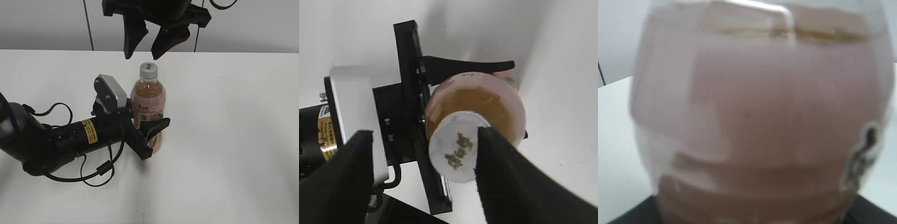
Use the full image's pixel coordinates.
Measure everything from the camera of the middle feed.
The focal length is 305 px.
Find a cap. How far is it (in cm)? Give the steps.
Location: (455, 147)
Edge pixels: (446, 179), (466, 110)
Apparent size = √((466 − 446)² + (179 − 110)²) = 72 px
Physical size ≈ 3.2 cm
Depth = focal length × physical size / apparent size = 305 × 3.2 / 72 = 13.6 cm
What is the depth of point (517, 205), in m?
0.08
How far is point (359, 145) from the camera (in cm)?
10.1
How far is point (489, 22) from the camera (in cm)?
34.2
